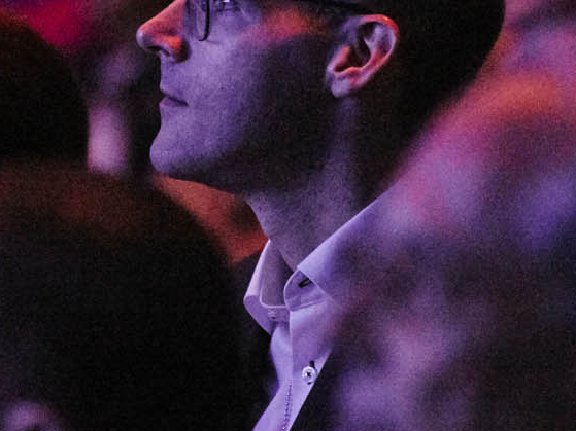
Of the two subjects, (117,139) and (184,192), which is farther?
(117,139)

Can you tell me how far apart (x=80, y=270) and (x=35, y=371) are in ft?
0.28

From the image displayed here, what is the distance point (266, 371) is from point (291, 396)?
214 mm

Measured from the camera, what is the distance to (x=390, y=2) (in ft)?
14.6

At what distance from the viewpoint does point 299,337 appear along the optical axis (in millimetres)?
4316

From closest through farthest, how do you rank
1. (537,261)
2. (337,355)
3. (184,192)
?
(537,261) → (337,355) → (184,192)

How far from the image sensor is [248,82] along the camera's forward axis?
442cm

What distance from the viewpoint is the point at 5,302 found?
8.78ft

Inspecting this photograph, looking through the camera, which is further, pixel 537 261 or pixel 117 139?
pixel 117 139

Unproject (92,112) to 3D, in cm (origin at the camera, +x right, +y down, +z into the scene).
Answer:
(-46, -24, 906)

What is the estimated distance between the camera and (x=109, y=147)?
8312 millimetres

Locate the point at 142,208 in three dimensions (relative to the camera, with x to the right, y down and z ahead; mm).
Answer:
(-106, -5, 2828)

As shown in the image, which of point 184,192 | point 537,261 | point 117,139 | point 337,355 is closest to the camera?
point 537,261

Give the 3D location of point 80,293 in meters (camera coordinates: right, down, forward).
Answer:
(-0.14, 0.05, 2.71)

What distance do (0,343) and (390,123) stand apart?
1856mm

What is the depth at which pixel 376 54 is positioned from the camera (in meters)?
4.44

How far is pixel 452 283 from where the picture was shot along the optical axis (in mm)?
2385

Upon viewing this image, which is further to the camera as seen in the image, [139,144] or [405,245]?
[139,144]

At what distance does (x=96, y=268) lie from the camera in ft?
8.94

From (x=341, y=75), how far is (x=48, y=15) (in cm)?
559

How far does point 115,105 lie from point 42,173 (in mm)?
5491

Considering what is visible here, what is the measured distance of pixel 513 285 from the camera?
2.35 m

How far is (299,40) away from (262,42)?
1.7 inches
